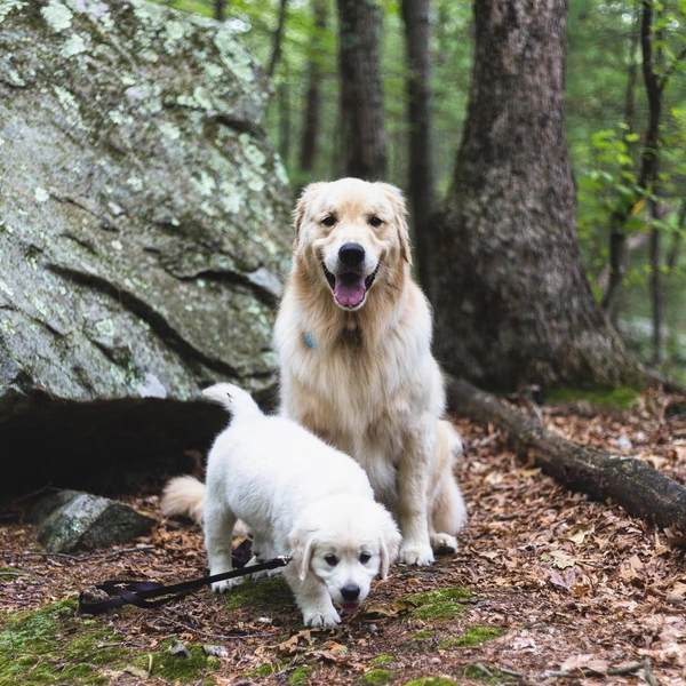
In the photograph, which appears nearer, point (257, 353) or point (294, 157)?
point (257, 353)

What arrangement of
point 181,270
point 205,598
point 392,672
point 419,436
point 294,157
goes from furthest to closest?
1. point 294,157
2. point 181,270
3. point 419,436
4. point 205,598
5. point 392,672

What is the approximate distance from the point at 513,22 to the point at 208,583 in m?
5.87

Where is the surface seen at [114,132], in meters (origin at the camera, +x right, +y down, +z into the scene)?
(-1.84, -1.70, 6.03)

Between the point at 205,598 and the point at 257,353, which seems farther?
the point at 257,353

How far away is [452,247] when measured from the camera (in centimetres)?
762

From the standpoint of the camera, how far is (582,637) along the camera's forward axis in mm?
3107

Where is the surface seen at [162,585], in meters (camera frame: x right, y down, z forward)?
(-0.93, 1.26, 3.87)

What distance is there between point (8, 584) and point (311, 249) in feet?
8.38

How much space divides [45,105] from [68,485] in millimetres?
2904

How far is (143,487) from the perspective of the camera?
5.98 m

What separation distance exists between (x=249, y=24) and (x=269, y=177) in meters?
5.73

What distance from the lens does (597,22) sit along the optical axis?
10.2 m

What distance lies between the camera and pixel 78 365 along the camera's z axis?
4.93 m

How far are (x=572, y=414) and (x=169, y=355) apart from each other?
371 cm

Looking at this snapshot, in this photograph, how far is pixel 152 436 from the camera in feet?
18.9

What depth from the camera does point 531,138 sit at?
7277mm

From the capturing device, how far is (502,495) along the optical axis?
5.64m

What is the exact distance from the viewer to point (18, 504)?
5.39 metres

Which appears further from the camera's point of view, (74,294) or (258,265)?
(258,265)

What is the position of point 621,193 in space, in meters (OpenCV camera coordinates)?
(3.09, -1.65, 8.28)

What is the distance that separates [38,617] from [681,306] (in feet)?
48.1

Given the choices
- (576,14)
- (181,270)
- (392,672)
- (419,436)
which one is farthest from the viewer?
(576,14)
